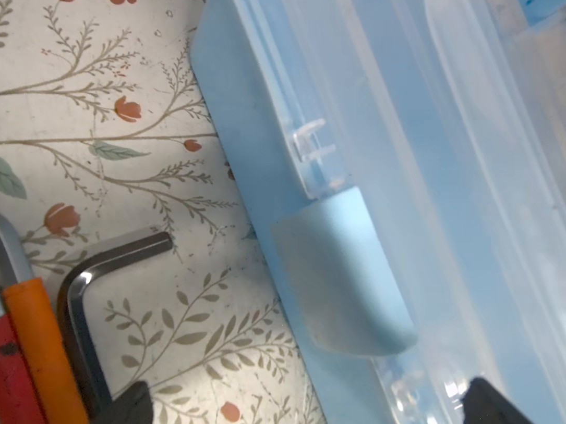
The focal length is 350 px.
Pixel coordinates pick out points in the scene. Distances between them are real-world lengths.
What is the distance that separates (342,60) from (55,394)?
5.51 inches

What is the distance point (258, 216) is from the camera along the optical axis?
0.560 feet

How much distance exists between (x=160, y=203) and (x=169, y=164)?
0.72 inches

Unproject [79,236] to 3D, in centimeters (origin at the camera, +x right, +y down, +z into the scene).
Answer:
(-8.1, 0.9, 14.8)

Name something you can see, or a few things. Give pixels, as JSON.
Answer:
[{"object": "blue latch", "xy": [342, 276]}]

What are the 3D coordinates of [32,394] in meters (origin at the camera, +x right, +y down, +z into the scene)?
(-0.082, 0.056, 0.125)

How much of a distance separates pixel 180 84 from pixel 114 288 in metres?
0.097

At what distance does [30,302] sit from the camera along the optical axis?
0.422 ft

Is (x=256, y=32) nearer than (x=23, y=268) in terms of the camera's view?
Yes

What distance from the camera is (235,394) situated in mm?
161

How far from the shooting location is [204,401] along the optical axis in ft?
0.507

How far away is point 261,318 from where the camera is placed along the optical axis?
17.4cm

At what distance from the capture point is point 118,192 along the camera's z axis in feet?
0.517

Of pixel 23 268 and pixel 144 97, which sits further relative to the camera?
pixel 144 97

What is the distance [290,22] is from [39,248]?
0.121 metres

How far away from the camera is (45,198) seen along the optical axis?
0.477 ft

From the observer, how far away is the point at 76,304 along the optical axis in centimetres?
13.8

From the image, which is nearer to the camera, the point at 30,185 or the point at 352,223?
the point at 352,223
